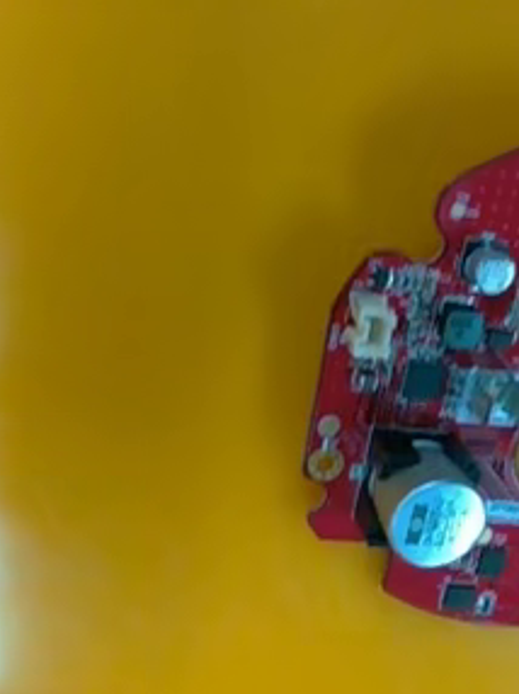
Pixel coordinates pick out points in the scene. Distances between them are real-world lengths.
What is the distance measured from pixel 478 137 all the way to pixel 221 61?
43mm

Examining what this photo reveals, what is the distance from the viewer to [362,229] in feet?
0.523

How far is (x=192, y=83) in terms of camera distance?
151 mm

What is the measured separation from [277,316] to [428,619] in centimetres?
6.6

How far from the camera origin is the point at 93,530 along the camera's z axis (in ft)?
0.535

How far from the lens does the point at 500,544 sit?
169 mm

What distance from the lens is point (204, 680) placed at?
17.3 cm

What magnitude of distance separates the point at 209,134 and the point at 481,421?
64 mm

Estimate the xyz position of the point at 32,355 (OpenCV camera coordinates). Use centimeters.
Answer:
(-3.7, 0.2, 15.5)

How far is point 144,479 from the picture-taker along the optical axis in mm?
163

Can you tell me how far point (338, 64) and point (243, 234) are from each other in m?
0.030

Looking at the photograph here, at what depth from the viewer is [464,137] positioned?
15.9 centimetres

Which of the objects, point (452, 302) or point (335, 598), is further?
point (335, 598)

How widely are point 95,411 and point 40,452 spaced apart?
12 mm

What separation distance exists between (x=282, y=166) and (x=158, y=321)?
0.104ft

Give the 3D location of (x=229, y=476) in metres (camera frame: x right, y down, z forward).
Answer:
(-0.005, 0.023, 0.165)

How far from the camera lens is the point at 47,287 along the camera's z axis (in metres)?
0.154

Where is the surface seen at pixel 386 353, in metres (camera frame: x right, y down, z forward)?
(0.019, 0.001, 0.143)

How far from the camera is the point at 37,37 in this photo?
0.479 ft

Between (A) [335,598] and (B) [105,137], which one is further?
(A) [335,598]
